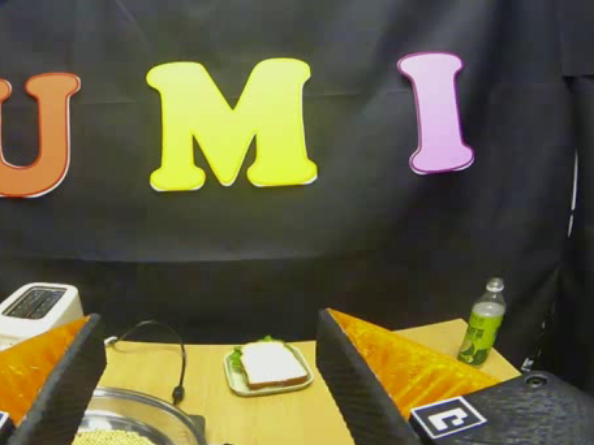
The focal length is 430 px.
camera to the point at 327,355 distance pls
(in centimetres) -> I'd say 14.4 cm.
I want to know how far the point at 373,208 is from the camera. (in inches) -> Close to 34.3 in.
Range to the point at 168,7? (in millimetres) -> 704 mm or so.
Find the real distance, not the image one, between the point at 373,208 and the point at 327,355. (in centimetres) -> Approximately 74.7 cm.
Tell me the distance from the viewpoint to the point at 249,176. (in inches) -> 32.3 in from the camera.
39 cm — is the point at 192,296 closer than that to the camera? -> no
